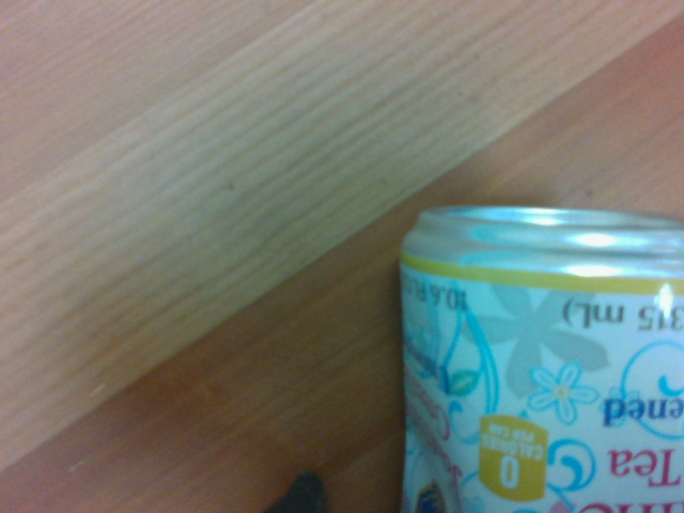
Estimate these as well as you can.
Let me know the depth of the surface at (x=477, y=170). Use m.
It's about 0.114 m away.
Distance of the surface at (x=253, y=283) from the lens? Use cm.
Somewhere near 11.1 cm.
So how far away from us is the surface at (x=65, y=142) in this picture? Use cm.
Approximately 10.3 cm.
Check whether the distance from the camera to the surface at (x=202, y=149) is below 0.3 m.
Yep
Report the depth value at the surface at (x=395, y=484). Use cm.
Depth: 12.0 cm.
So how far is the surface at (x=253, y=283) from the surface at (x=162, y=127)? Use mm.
Roughly 30 mm.
